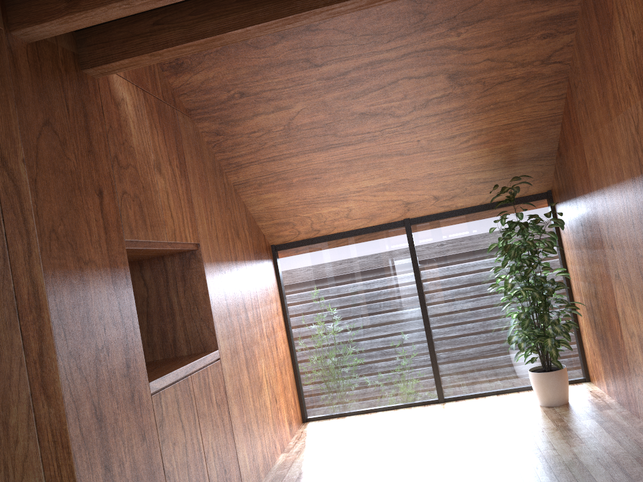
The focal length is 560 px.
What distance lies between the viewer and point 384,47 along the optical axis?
3229 millimetres

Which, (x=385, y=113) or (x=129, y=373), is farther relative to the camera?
(x=385, y=113)

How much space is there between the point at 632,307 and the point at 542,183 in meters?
1.50

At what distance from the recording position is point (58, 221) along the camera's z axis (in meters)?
2.04

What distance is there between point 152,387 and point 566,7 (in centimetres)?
294

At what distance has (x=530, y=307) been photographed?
418cm

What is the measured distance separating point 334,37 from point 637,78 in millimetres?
1563

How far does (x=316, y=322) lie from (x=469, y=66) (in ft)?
8.12

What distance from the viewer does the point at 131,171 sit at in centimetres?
266

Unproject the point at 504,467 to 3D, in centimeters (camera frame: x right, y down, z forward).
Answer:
(97, 124, 310)

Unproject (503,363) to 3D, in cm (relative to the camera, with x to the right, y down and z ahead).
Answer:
(142, 98, 457)

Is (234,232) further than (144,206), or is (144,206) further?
(234,232)

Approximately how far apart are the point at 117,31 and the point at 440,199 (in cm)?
284

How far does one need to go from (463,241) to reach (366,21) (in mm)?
2178

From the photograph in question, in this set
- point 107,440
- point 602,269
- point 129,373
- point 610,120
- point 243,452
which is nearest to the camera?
point 107,440

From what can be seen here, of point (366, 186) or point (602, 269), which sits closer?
point (602, 269)

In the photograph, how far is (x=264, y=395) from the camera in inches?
155

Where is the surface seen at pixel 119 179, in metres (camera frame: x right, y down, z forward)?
(-0.96, -0.29, 2.53)

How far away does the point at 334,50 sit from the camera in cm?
322

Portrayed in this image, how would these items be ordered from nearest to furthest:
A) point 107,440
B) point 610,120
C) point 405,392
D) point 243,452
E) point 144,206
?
1. point 107,440
2. point 144,206
3. point 610,120
4. point 243,452
5. point 405,392

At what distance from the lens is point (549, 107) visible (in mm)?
3731

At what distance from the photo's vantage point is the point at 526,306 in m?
4.55

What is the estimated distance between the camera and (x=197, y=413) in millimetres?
2857
